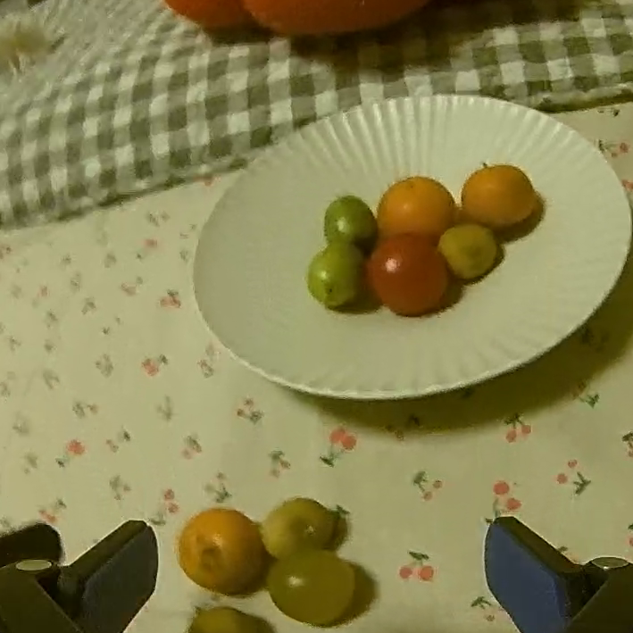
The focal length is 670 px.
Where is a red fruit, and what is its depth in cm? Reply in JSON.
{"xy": [408, 275], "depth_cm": 30.2}
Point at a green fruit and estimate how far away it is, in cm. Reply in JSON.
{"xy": [333, 275], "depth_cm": 30.7}
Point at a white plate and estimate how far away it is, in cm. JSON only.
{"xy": [259, 238], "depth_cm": 34.6}
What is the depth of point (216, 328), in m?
0.296
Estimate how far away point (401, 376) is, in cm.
26.3
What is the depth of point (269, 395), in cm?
31.6
